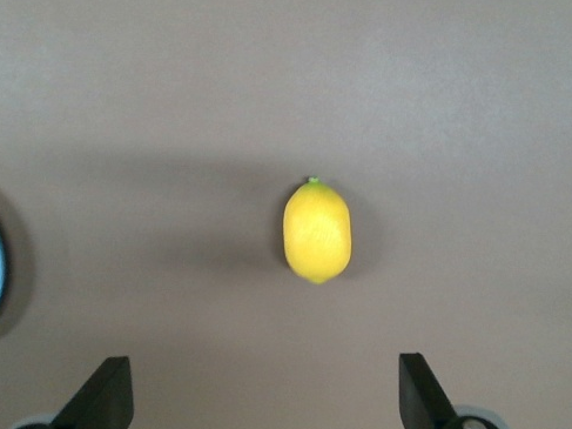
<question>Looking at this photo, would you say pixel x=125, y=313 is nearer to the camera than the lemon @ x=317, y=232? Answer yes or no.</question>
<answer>no</answer>
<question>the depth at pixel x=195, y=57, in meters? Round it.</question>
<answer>0.42 m</answer>
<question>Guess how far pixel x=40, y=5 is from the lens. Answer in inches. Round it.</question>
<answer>17 in</answer>
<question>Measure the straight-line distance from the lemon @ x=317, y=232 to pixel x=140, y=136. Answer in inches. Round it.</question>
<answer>8 in</answer>
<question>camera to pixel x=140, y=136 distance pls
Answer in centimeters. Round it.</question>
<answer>44 cm</answer>
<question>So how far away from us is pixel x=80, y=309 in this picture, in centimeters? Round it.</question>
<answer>47 cm</answer>
